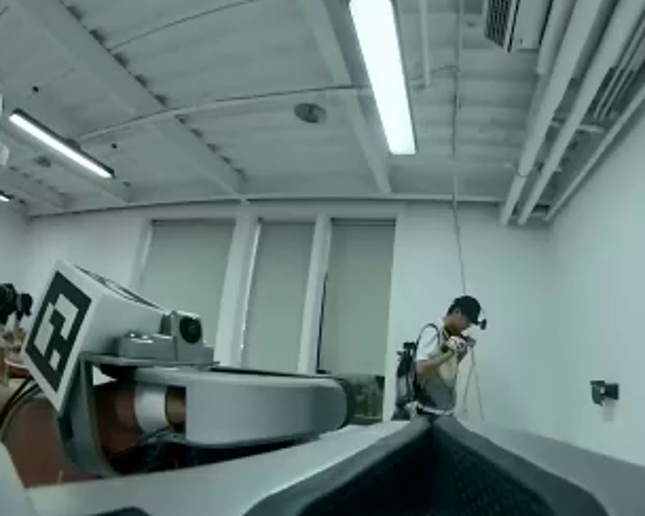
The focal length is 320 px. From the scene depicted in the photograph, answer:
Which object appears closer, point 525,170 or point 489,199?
point 525,170

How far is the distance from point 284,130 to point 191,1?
1.318 m

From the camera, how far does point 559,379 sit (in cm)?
213.7

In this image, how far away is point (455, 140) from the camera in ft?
7.481

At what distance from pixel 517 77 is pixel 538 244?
1.744m

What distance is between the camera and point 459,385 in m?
2.548

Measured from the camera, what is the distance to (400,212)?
3239 millimetres

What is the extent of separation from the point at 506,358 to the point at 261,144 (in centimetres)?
308.0

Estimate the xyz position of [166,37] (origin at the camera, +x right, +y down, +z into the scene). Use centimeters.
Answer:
(-111.8, -141.4, 190.2)

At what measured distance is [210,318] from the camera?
3.953 m

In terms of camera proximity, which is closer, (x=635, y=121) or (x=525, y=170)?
(x=635, y=121)

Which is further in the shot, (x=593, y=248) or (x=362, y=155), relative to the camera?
(x=362, y=155)

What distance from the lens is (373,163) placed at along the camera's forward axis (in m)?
2.634

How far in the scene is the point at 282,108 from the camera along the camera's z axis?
8.192 feet

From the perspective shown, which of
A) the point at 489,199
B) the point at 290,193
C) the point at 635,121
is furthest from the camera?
the point at 290,193

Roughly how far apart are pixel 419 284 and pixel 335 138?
157.5 centimetres

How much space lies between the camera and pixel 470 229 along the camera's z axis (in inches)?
115.49

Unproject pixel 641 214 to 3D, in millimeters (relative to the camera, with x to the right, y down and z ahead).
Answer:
(1585, -240, 1072)

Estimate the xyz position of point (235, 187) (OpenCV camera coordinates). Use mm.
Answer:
(-1018, -806, 3781)

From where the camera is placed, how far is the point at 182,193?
431.7cm

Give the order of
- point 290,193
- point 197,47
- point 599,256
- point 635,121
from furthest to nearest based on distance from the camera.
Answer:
point 290,193 → point 197,47 → point 599,256 → point 635,121

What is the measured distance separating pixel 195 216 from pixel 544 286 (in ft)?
14.113

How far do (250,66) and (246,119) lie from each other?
2.203 feet
